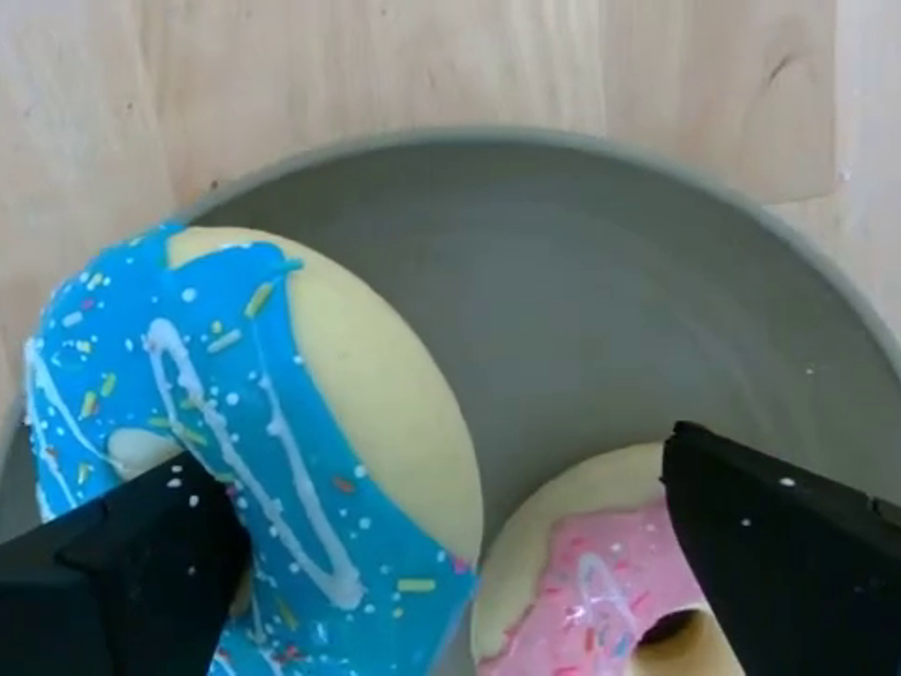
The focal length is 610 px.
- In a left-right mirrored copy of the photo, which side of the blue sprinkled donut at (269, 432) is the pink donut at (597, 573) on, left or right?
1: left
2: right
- 1
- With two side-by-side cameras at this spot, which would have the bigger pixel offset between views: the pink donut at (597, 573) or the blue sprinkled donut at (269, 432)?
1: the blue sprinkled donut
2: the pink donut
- 1
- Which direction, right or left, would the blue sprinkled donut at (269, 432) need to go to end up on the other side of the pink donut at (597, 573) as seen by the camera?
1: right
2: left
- 1
